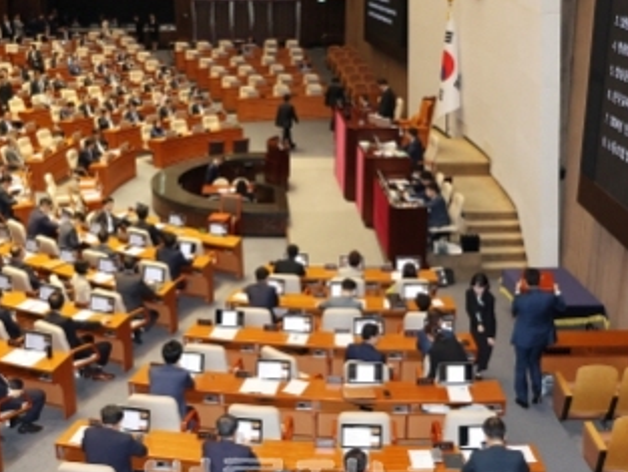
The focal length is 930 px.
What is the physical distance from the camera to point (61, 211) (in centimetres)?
1508

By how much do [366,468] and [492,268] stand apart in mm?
8061

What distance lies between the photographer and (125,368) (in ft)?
37.1

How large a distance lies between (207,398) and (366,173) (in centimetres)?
817

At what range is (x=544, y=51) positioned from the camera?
43.7 ft

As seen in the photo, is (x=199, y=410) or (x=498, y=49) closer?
(x=199, y=410)

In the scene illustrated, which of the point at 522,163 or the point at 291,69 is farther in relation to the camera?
the point at 291,69

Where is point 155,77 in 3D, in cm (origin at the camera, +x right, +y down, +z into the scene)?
(-473, -473, 2763)

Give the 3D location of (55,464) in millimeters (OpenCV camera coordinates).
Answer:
(-2546, 2248, 9180)

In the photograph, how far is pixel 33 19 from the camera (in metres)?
33.2

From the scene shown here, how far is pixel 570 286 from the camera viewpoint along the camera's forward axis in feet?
42.0

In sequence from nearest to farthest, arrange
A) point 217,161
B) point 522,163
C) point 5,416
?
point 5,416, point 522,163, point 217,161

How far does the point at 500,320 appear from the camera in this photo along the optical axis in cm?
1315

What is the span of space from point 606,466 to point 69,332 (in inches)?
233

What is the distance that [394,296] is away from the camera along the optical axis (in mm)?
11942

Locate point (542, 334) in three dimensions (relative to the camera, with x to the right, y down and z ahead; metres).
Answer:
(2.50, 1.07, 10.31)

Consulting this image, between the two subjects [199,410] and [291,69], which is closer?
[199,410]

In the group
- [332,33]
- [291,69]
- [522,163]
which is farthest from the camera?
[332,33]

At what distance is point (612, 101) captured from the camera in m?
10.7

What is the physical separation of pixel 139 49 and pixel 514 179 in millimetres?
19264

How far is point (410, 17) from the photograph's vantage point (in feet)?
77.6

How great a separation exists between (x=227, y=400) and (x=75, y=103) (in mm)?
15517

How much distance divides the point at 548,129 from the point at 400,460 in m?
7.11
